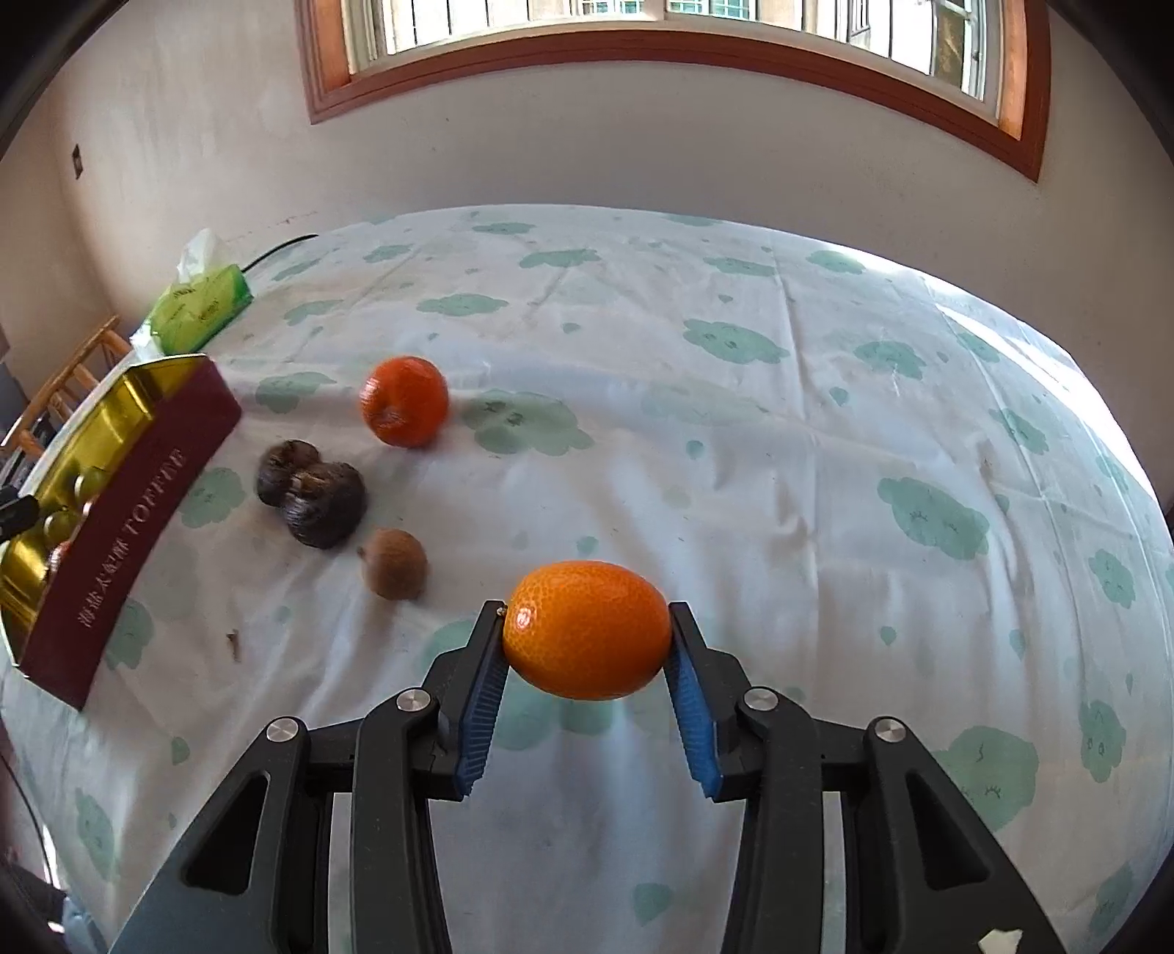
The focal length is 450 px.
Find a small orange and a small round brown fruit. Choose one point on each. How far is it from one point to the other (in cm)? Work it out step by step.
Small orange: at (585, 624), depth ≈ 9.8 cm
Small round brown fruit: at (393, 558), depth ≈ 14.5 cm
Offset across the image ≈ 6.6 cm
Depth offset = 14.5 - 9.8 = 4.7 cm
Straight-line distance = sqrt(offset across the image^2 + depth offset^2) = sqrt(6.6^2 + 4.7^2) = 8.1 cm
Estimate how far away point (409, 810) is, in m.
0.052
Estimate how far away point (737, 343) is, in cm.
25.3
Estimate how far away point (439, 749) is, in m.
0.070
